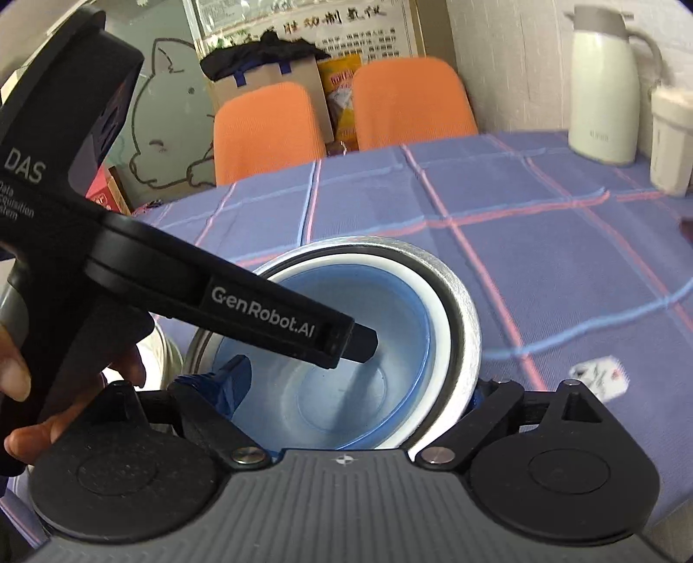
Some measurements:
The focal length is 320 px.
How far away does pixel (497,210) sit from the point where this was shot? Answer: 301 millimeters from the camera.
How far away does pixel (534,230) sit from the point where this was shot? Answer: 264 millimeters from the camera.
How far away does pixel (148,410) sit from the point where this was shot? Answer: 76 millimeters from the camera.
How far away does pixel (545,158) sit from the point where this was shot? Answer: 384 millimeters from the camera.
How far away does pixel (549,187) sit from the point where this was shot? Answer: 319 millimeters from the camera.
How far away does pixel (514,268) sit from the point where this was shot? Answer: 232 millimeters from the camera.
